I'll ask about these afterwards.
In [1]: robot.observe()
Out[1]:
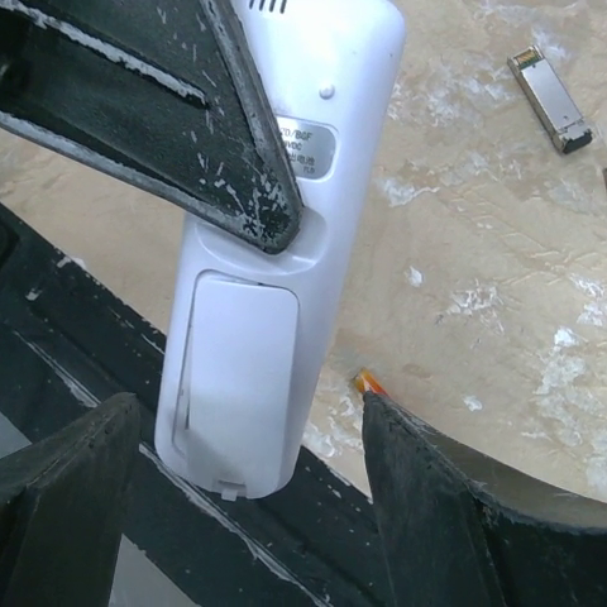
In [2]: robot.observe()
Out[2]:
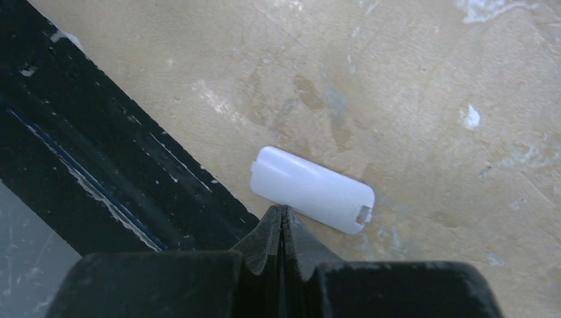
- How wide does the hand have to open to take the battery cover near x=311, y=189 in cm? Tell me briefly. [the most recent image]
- roughly 2.7 cm
